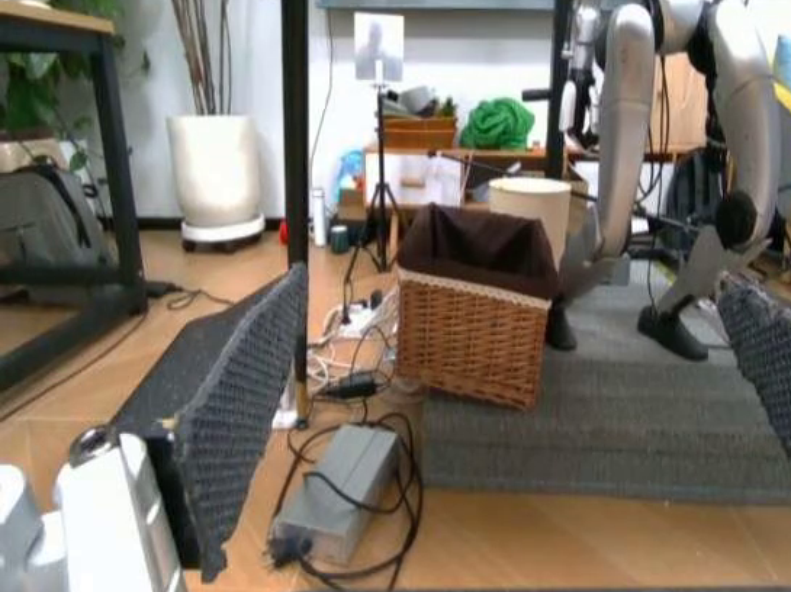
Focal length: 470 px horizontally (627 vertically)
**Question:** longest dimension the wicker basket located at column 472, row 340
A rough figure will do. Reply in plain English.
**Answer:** About 11 in.

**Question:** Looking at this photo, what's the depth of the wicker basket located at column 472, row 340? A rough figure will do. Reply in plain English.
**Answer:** Roughly 37 in from the viewpoint.

